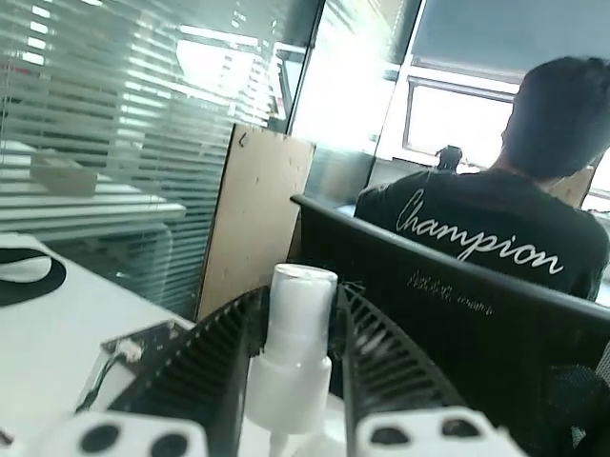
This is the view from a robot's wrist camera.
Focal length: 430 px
the spot at pixel (88,89) z-depth ... 96.7 cm
estimated 3D distance, the spot at pixel (477,56) to the spot at pixel (210,297) ... 165.6 cm
measured depth of the spot at pixel (157,343) ... 18.7 cm
the spot at pixel (76,124) distance from viewpoint ... 96.5 cm
the spot at pixel (54,295) → the spot at pixel (588,340) length ... 66.0 cm
proximity winner the spot at pixel (588,340) vs the spot at pixel (477,56) ... the spot at pixel (588,340)
